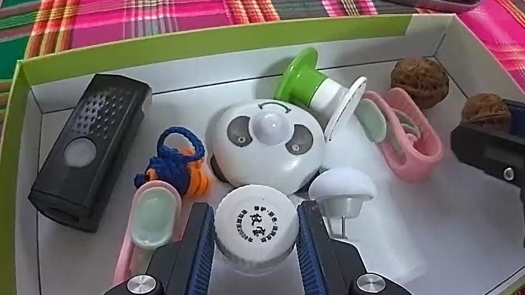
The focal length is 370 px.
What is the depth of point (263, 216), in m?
0.11
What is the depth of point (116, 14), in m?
0.22
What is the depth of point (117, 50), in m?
0.15
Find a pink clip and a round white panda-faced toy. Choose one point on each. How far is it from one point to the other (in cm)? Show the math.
Pink clip: pixel (410, 155), depth ≈ 15.5 cm
Round white panda-faced toy: pixel (265, 142), depth ≈ 14.3 cm
Gap across the image ≈ 6.5 cm
Depth gap = 15.5 − 14.3 = 1.2 cm
Distance = √(gap across the image² + depth gap²) = √(6.5² + 1.2²) = 6.6 cm
